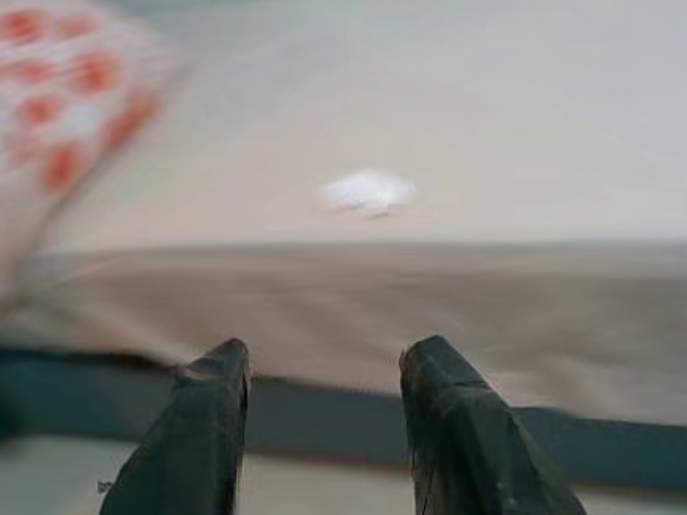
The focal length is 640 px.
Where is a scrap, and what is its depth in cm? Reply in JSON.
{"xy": [369, 191], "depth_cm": 76.9}
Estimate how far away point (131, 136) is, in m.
1.003
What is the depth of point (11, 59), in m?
0.880
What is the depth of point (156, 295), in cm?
81.8
